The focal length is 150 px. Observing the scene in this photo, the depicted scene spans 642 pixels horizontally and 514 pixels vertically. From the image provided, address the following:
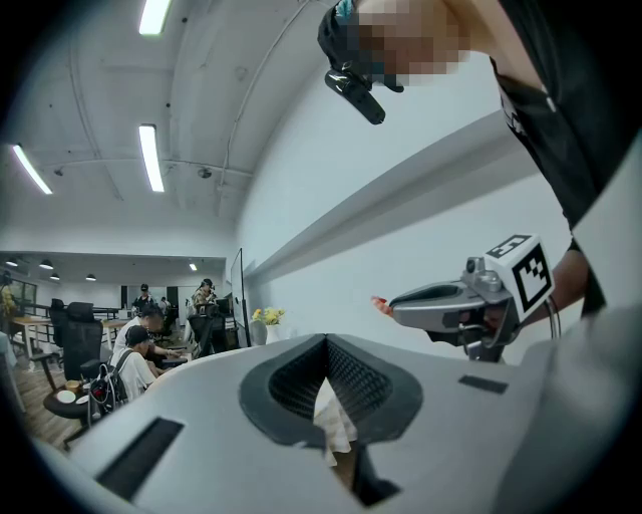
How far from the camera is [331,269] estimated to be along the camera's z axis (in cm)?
90.8

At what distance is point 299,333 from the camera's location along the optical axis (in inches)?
46.95

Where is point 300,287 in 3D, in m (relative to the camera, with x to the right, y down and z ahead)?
(-0.178, 0.225, 1.180)

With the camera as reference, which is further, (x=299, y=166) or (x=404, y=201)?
(x=299, y=166)

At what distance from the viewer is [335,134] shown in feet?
2.166

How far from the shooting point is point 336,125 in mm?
654

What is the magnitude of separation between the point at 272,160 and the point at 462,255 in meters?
1.754

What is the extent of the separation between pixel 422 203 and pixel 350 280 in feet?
1.644

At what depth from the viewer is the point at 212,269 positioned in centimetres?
577.7

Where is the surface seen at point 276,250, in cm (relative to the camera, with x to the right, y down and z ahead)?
(-36.1, -6.8, 114.4)

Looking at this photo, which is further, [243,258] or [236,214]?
[236,214]

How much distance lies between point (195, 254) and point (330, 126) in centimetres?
334.4

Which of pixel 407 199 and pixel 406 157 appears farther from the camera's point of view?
pixel 407 199

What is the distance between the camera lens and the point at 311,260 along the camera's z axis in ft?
3.494

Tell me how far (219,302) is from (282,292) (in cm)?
350.1

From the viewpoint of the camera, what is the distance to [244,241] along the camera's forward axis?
85.88 inches

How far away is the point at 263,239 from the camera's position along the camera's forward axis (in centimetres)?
142.4

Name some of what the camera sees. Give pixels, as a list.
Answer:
- shrimp [380, 304]
